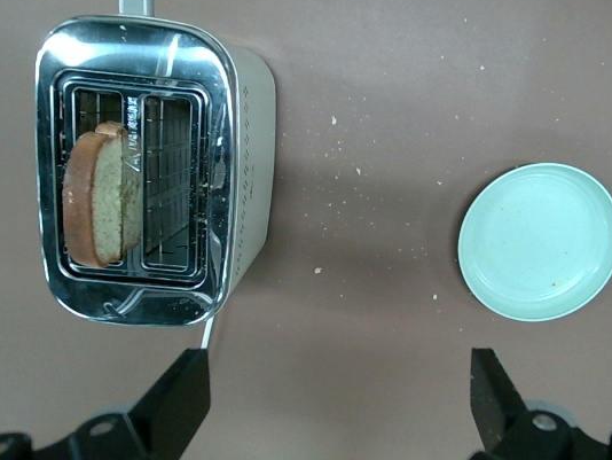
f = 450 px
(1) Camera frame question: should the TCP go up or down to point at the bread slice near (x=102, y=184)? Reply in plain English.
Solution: To be aimed dead at the bread slice near (x=102, y=184), I should move in my camera view up.
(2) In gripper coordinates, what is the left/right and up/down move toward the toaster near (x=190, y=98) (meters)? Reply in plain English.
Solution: The sideways and vertical offset from the gripper's axis to the toaster near (x=190, y=98) is 0.124 m to the left and 0.116 m up.
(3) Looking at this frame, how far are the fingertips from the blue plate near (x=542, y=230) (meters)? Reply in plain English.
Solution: The Euclidean distance from the gripper fingertips to the blue plate near (x=542, y=230) is 0.440 m.
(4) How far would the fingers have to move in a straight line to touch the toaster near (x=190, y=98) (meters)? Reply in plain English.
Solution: Right now, the toaster near (x=190, y=98) is 0.247 m from the gripper tips.
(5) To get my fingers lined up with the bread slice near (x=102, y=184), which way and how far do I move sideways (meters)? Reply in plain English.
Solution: The off-center distance of the bread slice near (x=102, y=184) from the gripper centerline is 0.178 m to the left.
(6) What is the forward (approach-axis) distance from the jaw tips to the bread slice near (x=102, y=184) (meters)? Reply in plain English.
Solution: In the pointing direction, the distance still to close between the jaws and the bread slice near (x=102, y=184) is 0.152 m.
